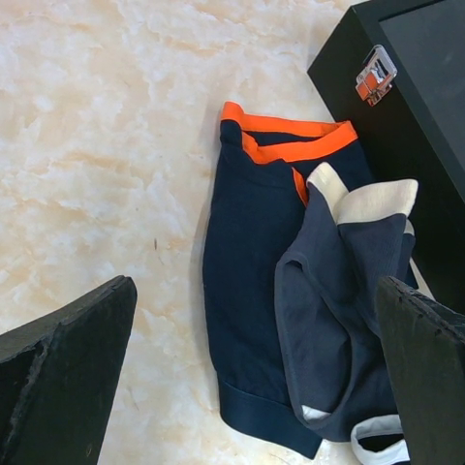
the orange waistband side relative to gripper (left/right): Right
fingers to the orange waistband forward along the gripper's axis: 10.3 in
